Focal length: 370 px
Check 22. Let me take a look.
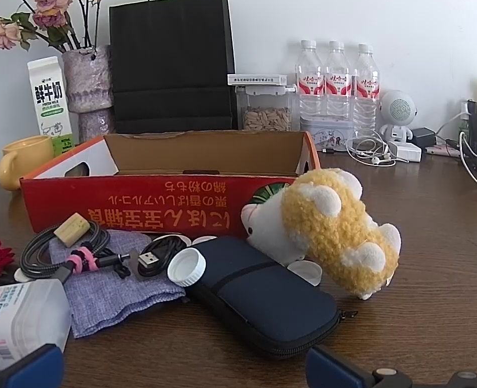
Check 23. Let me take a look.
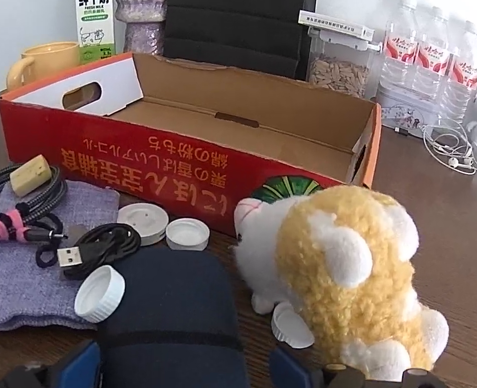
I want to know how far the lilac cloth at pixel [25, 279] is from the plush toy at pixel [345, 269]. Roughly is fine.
Roughly 7 inches
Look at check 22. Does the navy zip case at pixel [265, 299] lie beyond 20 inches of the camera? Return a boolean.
False
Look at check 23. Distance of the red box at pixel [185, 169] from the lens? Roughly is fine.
Roughly 10 inches
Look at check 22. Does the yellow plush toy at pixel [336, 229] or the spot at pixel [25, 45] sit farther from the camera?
The spot at pixel [25, 45]
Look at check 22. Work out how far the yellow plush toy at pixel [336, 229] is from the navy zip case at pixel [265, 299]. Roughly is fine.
Roughly 3 inches
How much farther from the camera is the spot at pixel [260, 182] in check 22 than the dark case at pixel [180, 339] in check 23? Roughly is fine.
8 inches
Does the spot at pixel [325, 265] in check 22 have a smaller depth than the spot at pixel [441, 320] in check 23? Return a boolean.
False
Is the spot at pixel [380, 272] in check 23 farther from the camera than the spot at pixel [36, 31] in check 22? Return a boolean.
False
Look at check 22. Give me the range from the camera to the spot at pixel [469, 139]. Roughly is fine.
Roughly 30 inches
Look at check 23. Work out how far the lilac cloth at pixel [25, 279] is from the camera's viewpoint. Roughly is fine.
Roughly 7 inches
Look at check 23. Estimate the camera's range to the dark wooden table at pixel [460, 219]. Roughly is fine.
Roughly 14 inches
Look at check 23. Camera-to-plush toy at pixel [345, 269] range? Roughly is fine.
Roughly 5 inches
